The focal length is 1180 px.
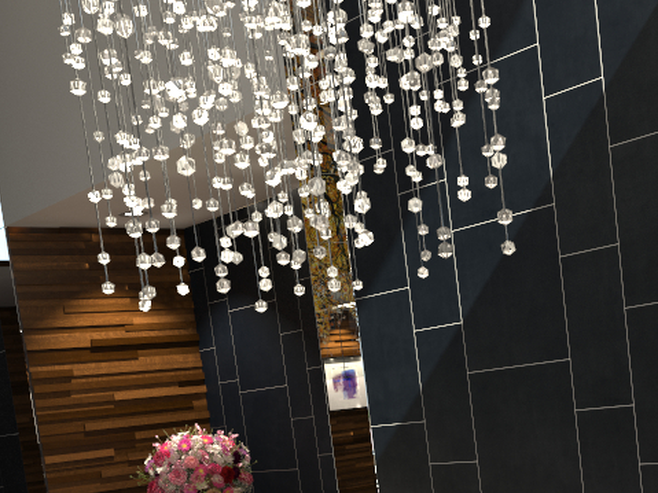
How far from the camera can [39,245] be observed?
8311 millimetres

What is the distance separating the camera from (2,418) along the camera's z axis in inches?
333

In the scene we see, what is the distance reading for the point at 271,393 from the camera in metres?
8.15

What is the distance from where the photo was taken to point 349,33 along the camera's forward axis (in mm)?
5326

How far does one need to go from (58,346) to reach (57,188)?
1192 mm

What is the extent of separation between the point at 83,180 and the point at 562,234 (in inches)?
146

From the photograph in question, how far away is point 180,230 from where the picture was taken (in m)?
8.95

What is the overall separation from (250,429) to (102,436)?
999 mm

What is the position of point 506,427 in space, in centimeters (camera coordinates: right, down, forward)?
(68, 69, 458)

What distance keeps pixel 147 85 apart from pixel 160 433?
5.17m

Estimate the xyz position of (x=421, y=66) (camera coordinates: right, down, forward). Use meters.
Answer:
(0.25, -0.46, 3.31)

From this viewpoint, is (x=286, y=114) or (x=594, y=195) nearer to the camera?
(x=594, y=195)

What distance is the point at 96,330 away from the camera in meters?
8.42

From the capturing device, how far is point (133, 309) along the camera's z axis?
861 cm

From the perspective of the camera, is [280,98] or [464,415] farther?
[464,415]

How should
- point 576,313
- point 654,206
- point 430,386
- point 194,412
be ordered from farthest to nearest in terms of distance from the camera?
1. point 194,412
2. point 430,386
3. point 576,313
4. point 654,206

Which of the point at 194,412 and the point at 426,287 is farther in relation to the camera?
the point at 194,412

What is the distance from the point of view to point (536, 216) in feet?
14.6

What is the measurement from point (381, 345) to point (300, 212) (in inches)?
108

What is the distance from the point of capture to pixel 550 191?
4.41 m

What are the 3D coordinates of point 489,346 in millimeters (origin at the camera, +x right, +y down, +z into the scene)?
(622, 377, 4654)

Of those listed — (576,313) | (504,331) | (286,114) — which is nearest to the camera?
(576,313)

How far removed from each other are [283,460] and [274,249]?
4.58 ft
